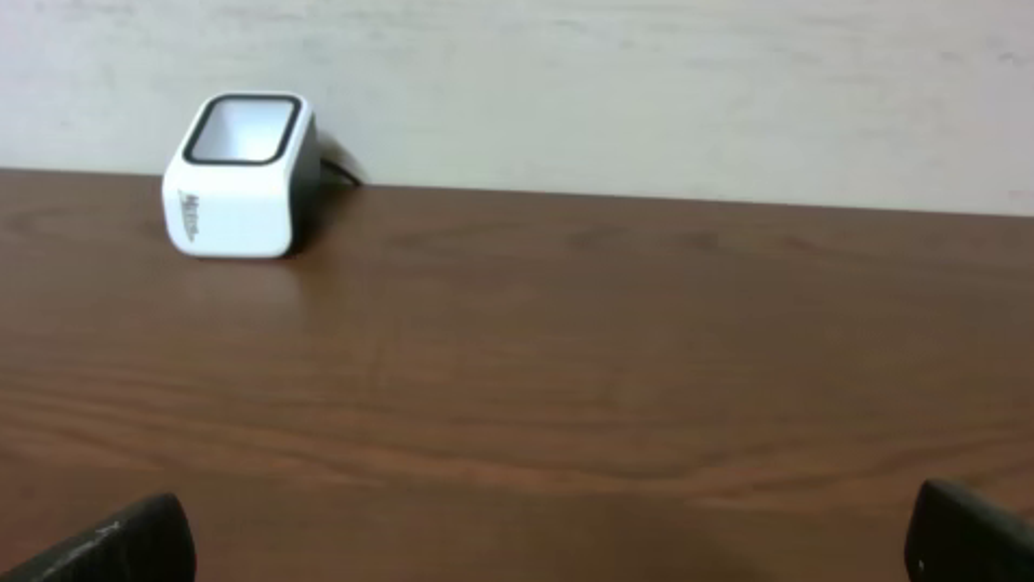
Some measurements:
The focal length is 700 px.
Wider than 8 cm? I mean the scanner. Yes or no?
yes
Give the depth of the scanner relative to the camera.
47.1 cm
